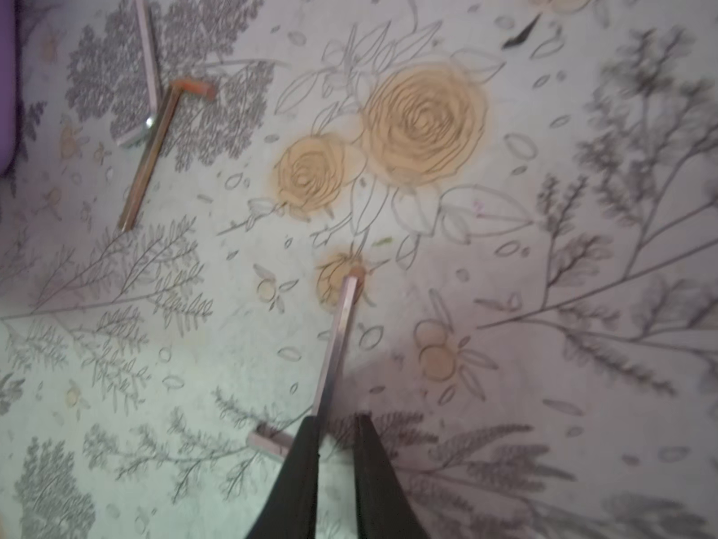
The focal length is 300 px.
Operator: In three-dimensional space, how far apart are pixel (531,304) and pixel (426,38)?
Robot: About 8.6 centimetres.
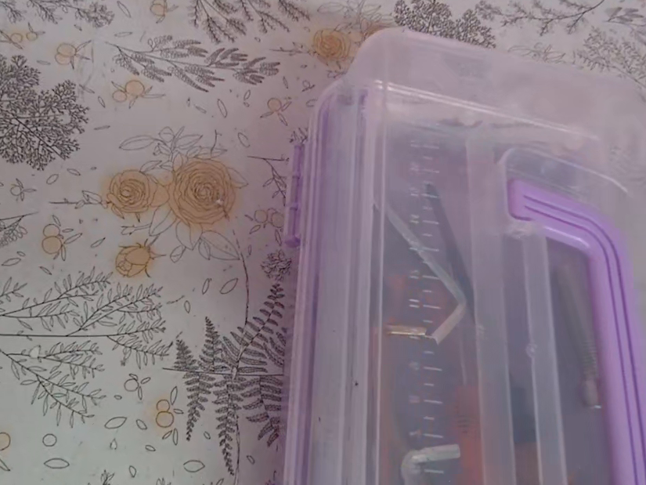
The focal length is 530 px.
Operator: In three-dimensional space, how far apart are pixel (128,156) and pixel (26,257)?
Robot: About 8.0 centimetres.
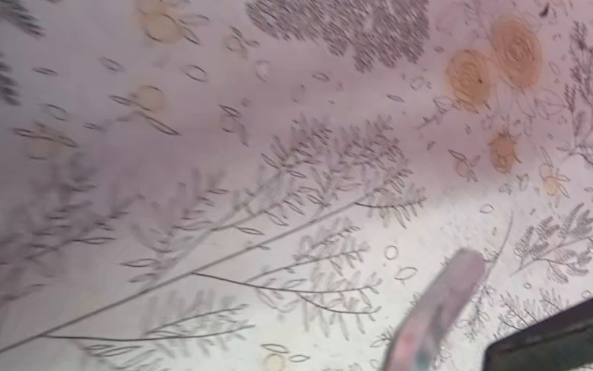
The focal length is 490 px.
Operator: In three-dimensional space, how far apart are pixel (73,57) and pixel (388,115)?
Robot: About 11.7 centimetres.
